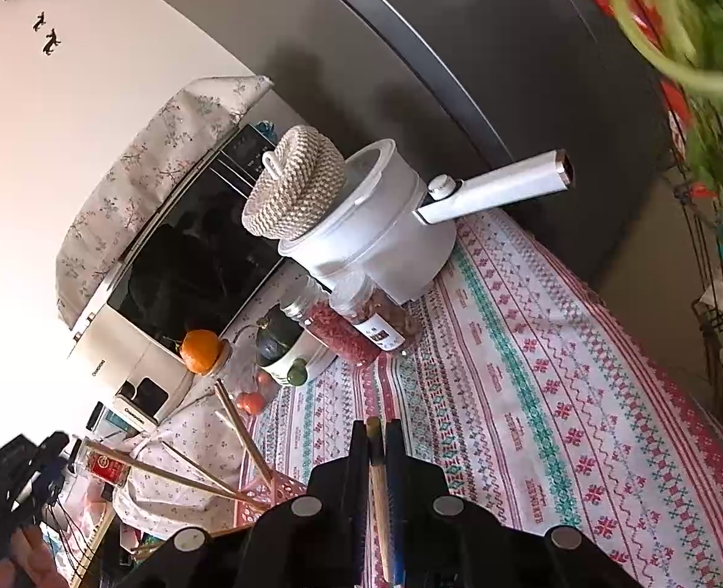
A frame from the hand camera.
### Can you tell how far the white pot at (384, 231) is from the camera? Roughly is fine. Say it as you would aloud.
four hundred seventy-nine millimetres

